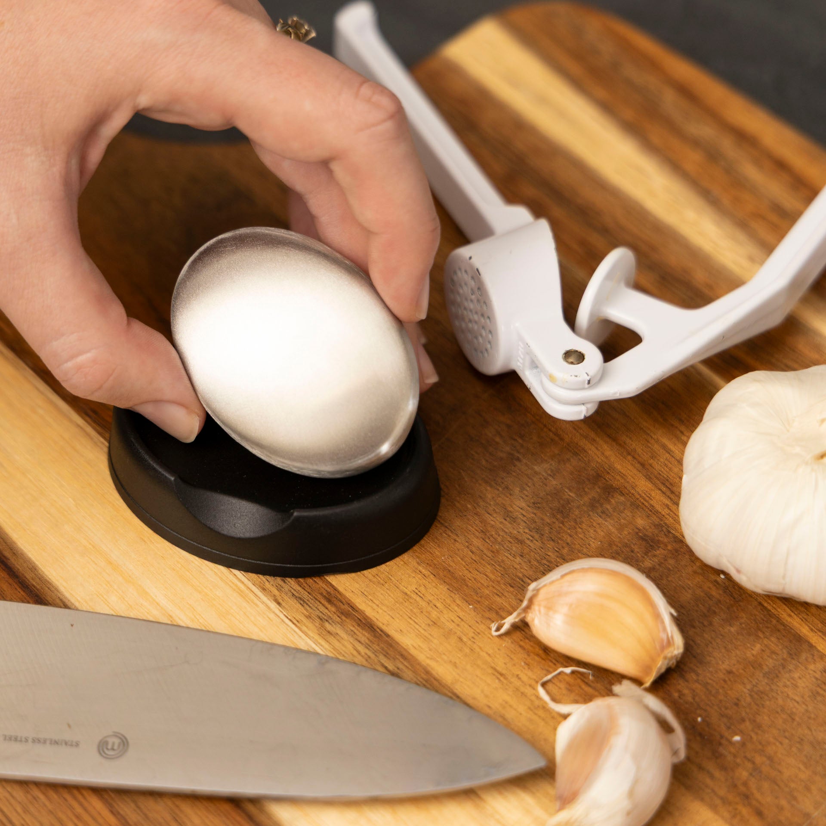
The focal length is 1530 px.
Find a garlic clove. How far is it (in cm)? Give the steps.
Location: (603, 618)
Endpoints: (525, 595), (682, 644)
Apparent span = √((682 - 525)² + (644 - 595)²) = 164 px
Real span ≈ 3.8 cm
Distance from the camera = focal length · real span / apparent span = 1530 · 3.8 / 164 = 35.5 cm
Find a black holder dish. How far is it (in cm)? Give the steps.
Location: (270, 502)
Endpoints: (112, 477), (431, 522)
Apparent span = √((431 - 112)² + (522 - 477)²) = 322 px
Real span ≈ 7.6 cm
Distance from the camera = focal length · real span / apparent span = 1530 · 7.6 / 322 = 36.1 cm
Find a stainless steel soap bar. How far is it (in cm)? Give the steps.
Location: (296, 351)
Endpoints: (199, 249), (390, 455)
Apparent span = √((390 - 199)² + (455 - 249)²) = 281 px
Real span ≈ 6.3 cm
Distance from the camera = focal length · real span / apparent span = 1530 · 6.3 / 281 = 34.3 cm
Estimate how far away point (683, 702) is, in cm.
34.9
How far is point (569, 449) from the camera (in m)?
0.394
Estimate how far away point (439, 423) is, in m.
0.400
